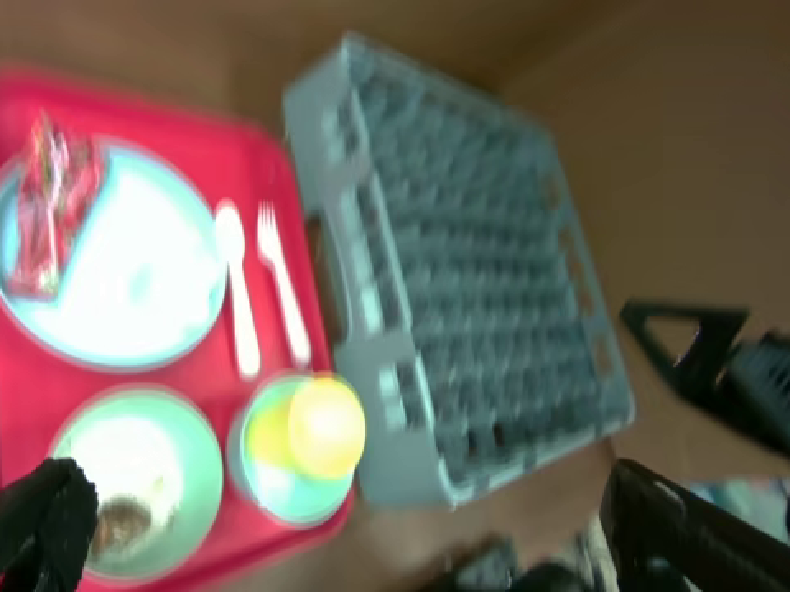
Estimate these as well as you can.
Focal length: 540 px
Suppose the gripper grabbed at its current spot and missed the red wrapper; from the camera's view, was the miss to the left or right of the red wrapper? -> right
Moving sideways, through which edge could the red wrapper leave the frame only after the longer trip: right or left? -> right
